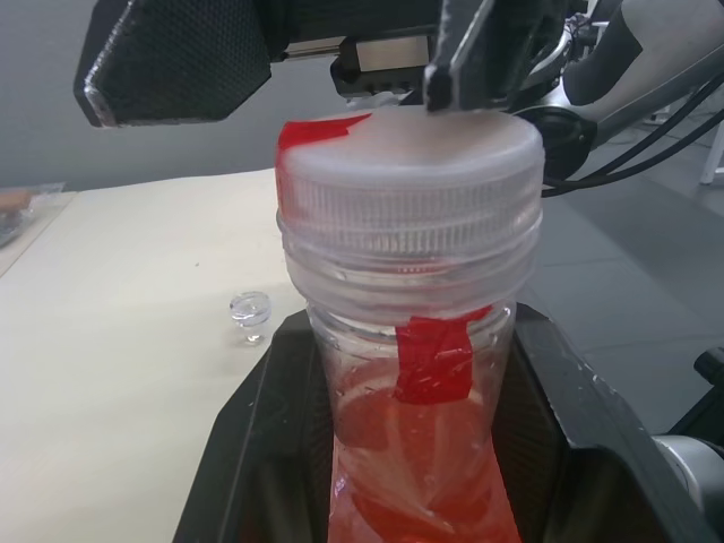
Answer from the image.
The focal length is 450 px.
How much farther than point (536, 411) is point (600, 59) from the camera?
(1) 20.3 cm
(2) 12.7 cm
(1)

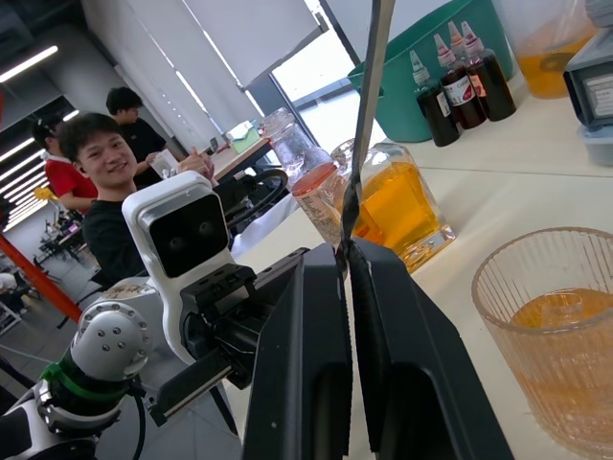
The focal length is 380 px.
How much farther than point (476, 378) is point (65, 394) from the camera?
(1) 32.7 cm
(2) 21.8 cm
(2)

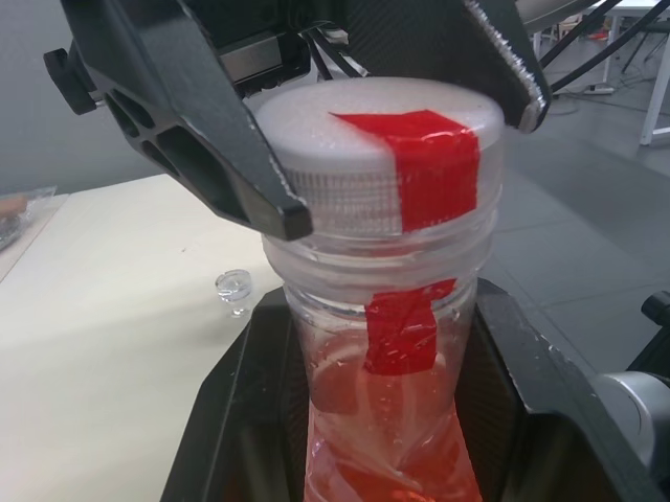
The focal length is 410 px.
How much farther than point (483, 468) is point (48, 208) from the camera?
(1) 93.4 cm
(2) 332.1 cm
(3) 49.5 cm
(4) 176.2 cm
(3)

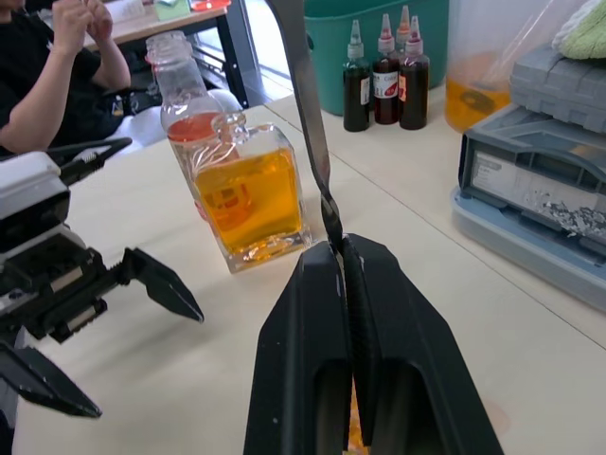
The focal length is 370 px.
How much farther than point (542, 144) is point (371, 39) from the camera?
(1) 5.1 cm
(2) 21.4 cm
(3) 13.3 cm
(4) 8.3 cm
(2)

